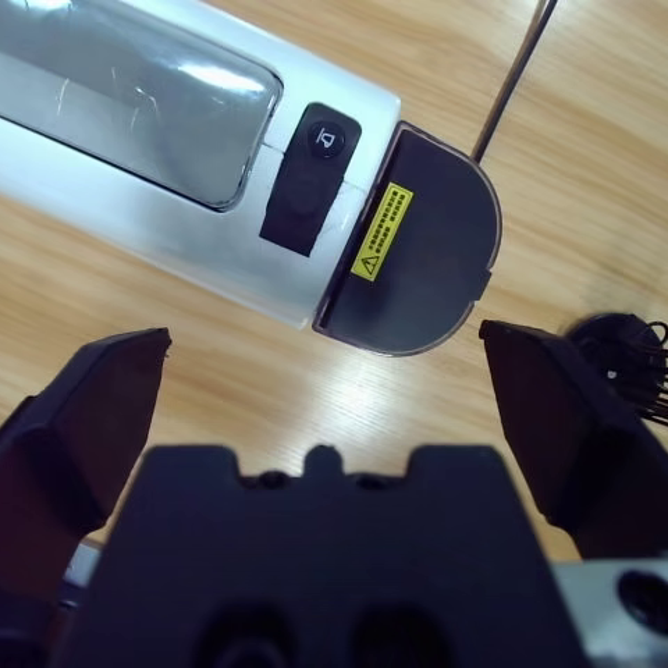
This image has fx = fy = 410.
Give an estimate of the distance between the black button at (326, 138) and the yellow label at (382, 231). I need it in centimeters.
6.5 cm
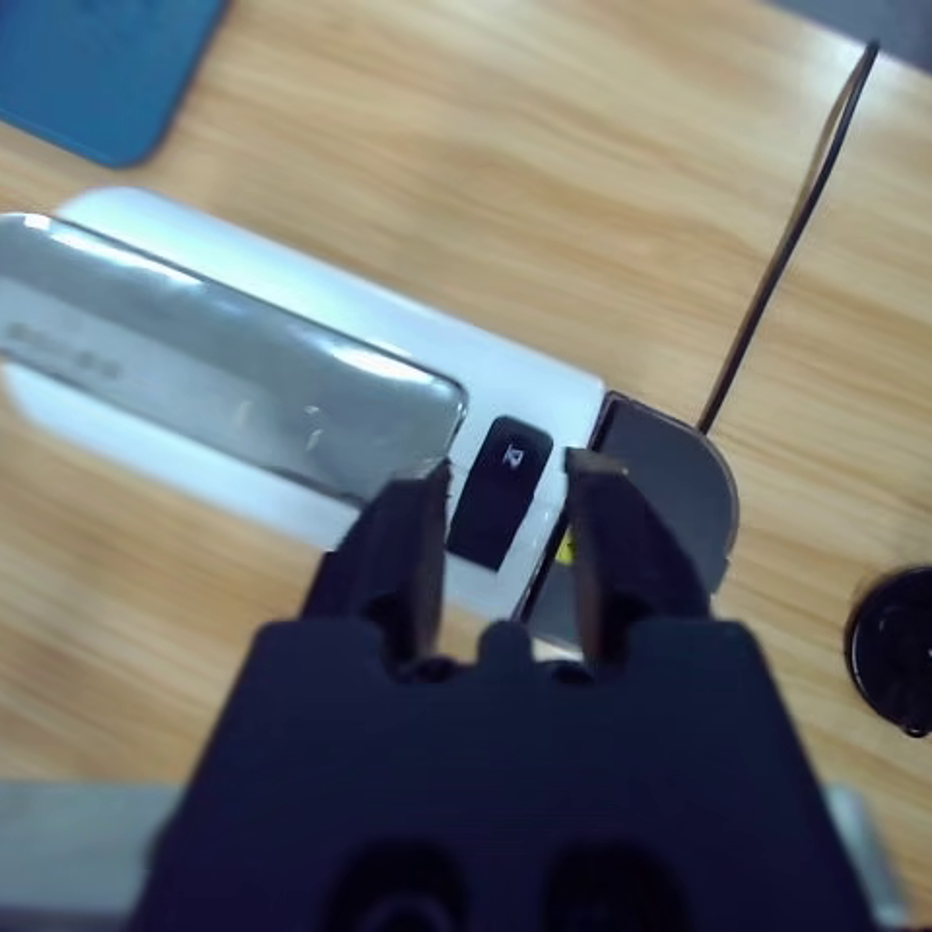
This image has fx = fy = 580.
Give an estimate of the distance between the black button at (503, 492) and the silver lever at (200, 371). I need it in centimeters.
10.2 cm
